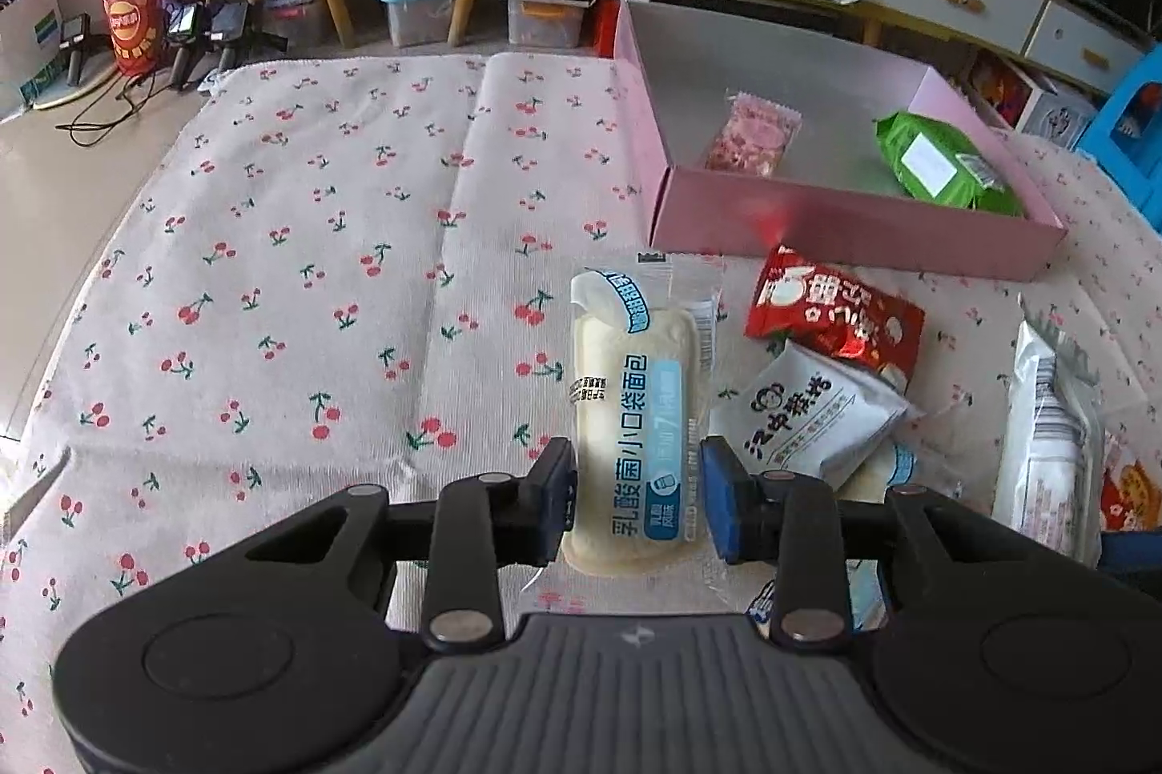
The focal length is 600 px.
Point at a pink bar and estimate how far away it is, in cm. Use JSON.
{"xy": [752, 141], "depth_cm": 29.1}
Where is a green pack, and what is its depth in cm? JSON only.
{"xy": [942, 161], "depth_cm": 30.7}
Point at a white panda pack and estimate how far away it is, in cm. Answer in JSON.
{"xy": [802, 417], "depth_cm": 19.6}
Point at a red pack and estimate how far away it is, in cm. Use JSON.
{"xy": [834, 313], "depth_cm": 23.1}
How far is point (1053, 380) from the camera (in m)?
0.127
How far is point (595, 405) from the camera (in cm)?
14.9
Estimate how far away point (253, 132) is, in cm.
28.8
